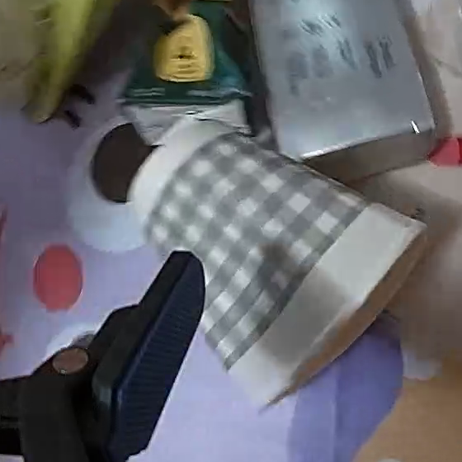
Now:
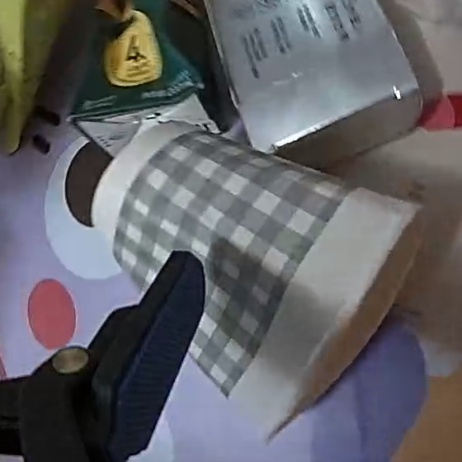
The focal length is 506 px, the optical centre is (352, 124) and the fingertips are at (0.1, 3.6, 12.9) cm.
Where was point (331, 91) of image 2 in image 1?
[358, 117]
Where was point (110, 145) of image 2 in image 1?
[148, 131]
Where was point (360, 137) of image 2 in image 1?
[377, 160]
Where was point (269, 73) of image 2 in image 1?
[306, 93]
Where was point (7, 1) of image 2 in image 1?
out of view
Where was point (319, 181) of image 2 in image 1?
[342, 192]
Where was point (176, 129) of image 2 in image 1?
[219, 128]
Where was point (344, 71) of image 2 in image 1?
[372, 102]
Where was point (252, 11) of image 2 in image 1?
[298, 35]
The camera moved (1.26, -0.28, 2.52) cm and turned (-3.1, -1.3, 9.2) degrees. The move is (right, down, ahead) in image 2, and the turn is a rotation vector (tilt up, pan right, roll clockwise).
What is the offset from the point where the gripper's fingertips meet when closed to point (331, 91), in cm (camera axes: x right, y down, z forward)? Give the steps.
In image 1: (358, 117)
Lens distortion: small
Without the rotation = (358, 117) rotated by (3.1, 1.3, -9.2) degrees = (366, 88)
Disparity in x = 366 - 331 = 35 px
Pixels from centre = 366 - 352 = 14 px
Depth = (focal length * move right - pixels from centre * move ahead) / disparity = (506 * 1.26 - 14 * 2.52) / 35 = (637.56 - 35.28) / 35 = 602.28 / 35 = 17.2 cm
Right of the camera = (x - centre x) * depth / focal length = (331 - 352) * 17.2 / 506 = -0.7 cm
Down from the camera = (y - centre y) * depth / focal length = (91 - 124) * 17.2 / 506 = -1.1 cm
Offset = (right, down, depth) - fingertips = (-0.7, -1.1, 17.2) - (0.1, 3.6, 12.9) = (-0.8, -4.7, 4.3) cm
Between the fingers? no
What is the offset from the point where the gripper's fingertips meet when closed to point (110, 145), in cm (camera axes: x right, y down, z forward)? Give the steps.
In image 1: (148, 131)
Lens distortion: too large to triangulate
Depth ~ 17.8 cm
Right of the camera ~ -9.2 cm
Down from the camera ~ 0.8 cm
Offset = (right, down, depth) - fingertips = (-9.2, 0.8, 17.8) - (0.1, 3.6, 12.9) = (-9.3, -2.8, 4.9) cm
Between the fingers? no
